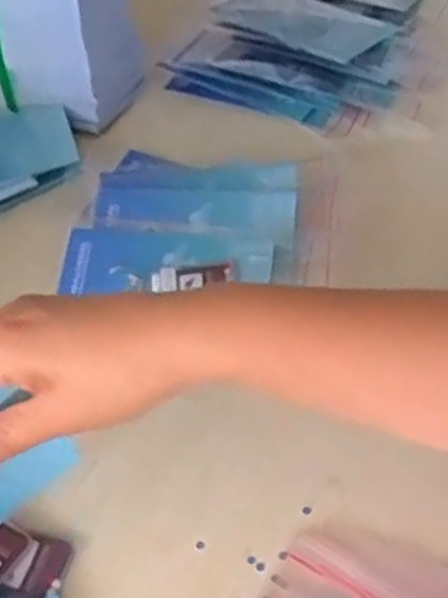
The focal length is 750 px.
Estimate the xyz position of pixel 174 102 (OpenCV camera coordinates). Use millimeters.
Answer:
(-40, -158, 633)

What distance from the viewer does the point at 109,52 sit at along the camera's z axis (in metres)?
0.605

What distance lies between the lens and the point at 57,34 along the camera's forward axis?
1.862 ft

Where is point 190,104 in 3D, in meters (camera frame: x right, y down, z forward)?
(-0.027, -0.155, 0.627)

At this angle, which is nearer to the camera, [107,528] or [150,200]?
[107,528]

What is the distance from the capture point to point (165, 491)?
38.5cm

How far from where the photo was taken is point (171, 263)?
477 millimetres

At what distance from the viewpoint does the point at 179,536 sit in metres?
0.367

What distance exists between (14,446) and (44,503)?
0.268 feet

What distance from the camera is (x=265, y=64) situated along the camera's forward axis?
1.981ft

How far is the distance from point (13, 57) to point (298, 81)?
0.713 ft

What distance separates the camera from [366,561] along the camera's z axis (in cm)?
34.6

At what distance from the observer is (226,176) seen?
0.528 metres

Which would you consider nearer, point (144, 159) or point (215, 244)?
point (215, 244)

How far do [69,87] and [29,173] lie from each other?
8.5 centimetres

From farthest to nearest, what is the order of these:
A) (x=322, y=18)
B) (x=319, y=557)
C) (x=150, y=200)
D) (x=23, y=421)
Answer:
(x=322, y=18) > (x=150, y=200) > (x=319, y=557) > (x=23, y=421)

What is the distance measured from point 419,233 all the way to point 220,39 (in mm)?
220

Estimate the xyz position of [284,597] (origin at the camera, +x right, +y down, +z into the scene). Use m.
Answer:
(0.028, 0.140, 0.338)

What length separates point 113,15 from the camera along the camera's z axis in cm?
59.9

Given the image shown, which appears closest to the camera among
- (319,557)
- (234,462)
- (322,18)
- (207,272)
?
(319,557)

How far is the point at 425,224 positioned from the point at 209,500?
313 millimetres

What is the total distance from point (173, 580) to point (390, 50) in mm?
445

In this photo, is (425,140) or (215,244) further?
(425,140)
